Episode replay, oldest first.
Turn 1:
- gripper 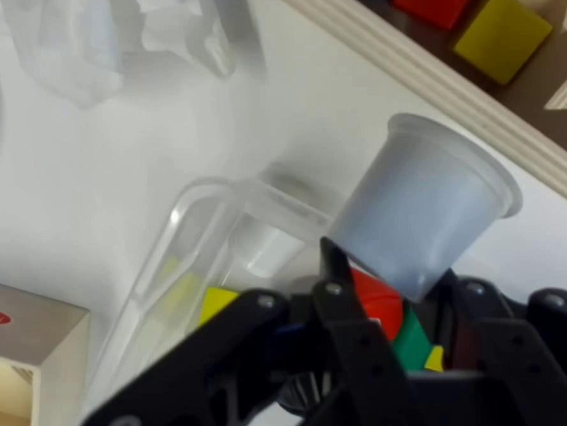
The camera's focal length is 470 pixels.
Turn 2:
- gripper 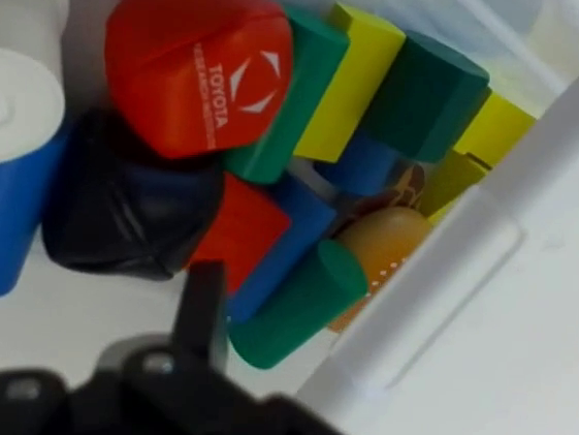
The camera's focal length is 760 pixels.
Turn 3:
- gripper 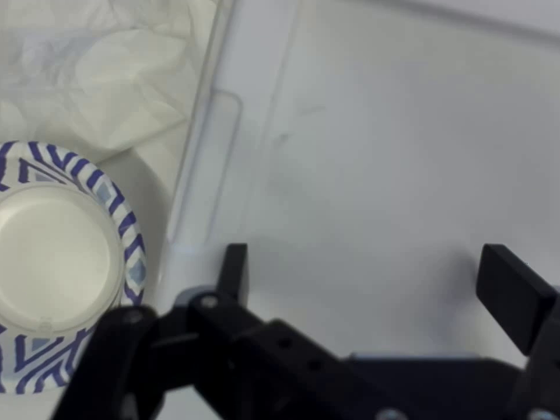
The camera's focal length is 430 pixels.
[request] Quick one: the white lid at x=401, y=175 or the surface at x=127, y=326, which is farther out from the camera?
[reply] the white lid at x=401, y=175
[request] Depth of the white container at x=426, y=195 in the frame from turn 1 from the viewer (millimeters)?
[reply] 142 millimeters
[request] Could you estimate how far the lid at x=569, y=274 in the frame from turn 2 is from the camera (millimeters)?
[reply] 238 millimeters
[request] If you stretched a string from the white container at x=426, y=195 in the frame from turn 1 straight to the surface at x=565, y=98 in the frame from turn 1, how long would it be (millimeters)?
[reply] 82 millimeters
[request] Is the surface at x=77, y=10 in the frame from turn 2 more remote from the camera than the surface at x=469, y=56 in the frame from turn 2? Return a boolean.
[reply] false
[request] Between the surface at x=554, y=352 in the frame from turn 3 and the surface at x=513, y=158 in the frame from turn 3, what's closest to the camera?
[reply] the surface at x=554, y=352 in the frame from turn 3
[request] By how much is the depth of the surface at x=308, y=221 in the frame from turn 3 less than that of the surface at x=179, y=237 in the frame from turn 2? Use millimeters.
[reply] 84 millimeters
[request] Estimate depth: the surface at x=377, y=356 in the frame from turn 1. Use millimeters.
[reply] 92 millimeters
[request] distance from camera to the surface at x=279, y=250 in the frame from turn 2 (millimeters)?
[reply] 297 millimeters
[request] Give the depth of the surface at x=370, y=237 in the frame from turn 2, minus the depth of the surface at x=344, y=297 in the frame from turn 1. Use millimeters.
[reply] 202 millimeters
